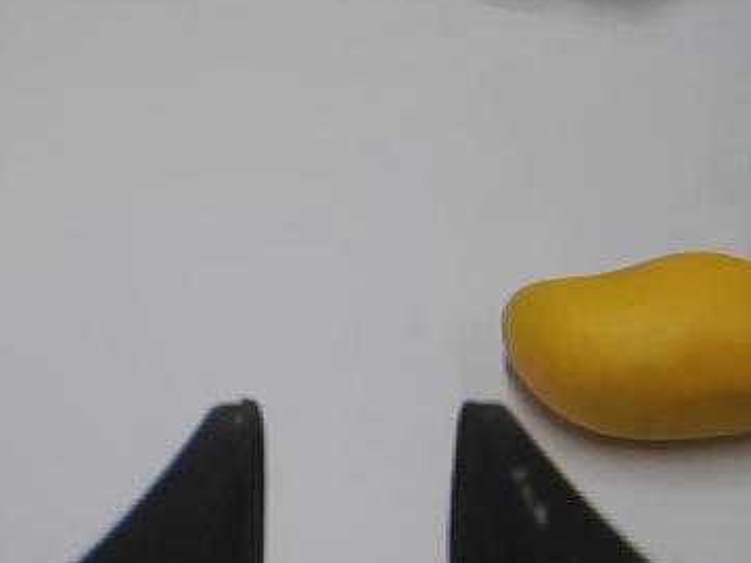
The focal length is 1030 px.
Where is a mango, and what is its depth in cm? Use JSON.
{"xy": [689, 344], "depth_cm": 34.5}
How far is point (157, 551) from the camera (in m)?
0.085
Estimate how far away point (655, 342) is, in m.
0.346
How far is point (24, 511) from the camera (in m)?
0.364
